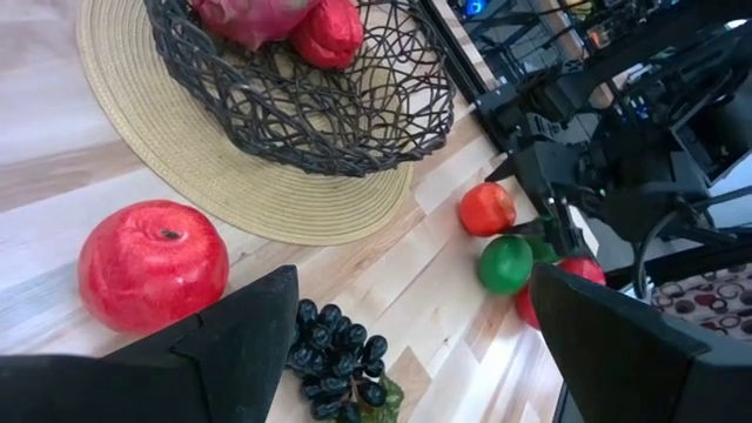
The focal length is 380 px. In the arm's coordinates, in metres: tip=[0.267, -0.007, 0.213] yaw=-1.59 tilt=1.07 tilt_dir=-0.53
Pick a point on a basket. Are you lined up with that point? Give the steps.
Basket: pixel (354, 121)
Spot straight below the gripper: (172, 369)
Error right in the picture ≈ 0.127 m
Error up in the picture ≈ 0.293 m
Picture right, in the arm's axes = (cos(yaw), sin(yaw)) = (cos(-1.59), sin(-1.59)) = (-0.019, -1.000)
Picture up, in the arm's axes = (-sin(yaw), cos(yaw)) = (1.000, -0.019)
Move = error right · picture right + error up · picture up = 0.127 · (-0.019, -1.000) + 0.293 · (1.000, -0.019) = (0.291, -0.133) m
Goal = tip + move = (0.267, -0.007) + (0.291, -0.133) = (0.558, -0.140) m
Distance to move = √(0.291² + (-0.133)²) = 0.320 m
Lined up (within 0.02 m)? 0.320 ≥ 0.02, so no
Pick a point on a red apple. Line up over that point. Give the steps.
Red apple: pixel (153, 260)
Spot straight below the gripper: (172, 369)
Error right in the picture ≈ -0.043 m
Error up in the picture ≈ 0.043 m
Picture right, in the arm's axes = (cos(yaw), sin(yaw)) = (cos(-1.59), sin(-1.59)) = (-0.019, -1.000)
Picture up, in the arm's axes = (-sin(yaw), cos(yaw)) = (1.000, -0.019)
Move = error right · picture right + error up · picture up = -0.043 · (-0.019, -1.000) + 0.043 · (1.000, -0.019) = (0.044, 0.042) m
Goal = tip + move = (0.267, -0.007) + (0.044, 0.042) = (0.311, 0.035) m
Distance to move = √(0.044² + 0.042²) = 0.061 m
Lined up to begin with (within 0.02 m)? 0.061 ≥ 0.02, so no
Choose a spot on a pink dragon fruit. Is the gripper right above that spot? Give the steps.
Pink dragon fruit: pixel (254, 22)
Spot straight below the gripper: (172, 369)
Error right in the picture ≈ -0.024 m, ignoring height (the point only appears right of the landing spot because of the viewpoint)
Error up in the picture ≈ 0.276 m
Picture right, in the arm's axes = (cos(yaw), sin(yaw)) = (cos(-1.59), sin(-1.59)) = (-0.019, -1.000)
Picture up, in the arm's axes = (-sin(yaw), cos(yaw)) = (1.000, -0.019)
Move = error right · picture right + error up · picture up = -0.024 · (-0.019, -1.000) + 0.276 · (1.000, -0.019) = (0.276, 0.019) m
Goal = tip + move = (0.267, -0.007) + (0.276, 0.019) = (0.543, 0.012) m
Distance to move = √(0.276² + 0.019²) = 0.277 m
Lined up (within 0.02 m)? 0.277 ≥ 0.02, so no
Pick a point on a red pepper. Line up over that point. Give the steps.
Red pepper: pixel (327, 35)
Spot straight below the gripper: (172, 369)
Error right in the picture ≈ 0.048 m
Error up in the picture ≈ 0.325 m
Picture right, in the arm's axes = (cos(yaw), sin(yaw)) = (cos(-1.59), sin(-1.59)) = (-0.019, -1.000)
Picture up, in the arm's axes = (-sin(yaw), cos(yaw)) = (1.000, -0.019)
Move = error right · picture right + error up · picture up = 0.048 · (-0.019, -1.000) + 0.325 · (1.000, -0.019) = (0.324, -0.054) m
Goal = tip + move = (0.267, -0.007) + (0.324, -0.054) = (0.591, -0.061) m
Distance to move = √(0.324² + (-0.054)²) = 0.328 m
Lined up to begin with (within 0.02 m)? 0.328 ≥ 0.02, so no
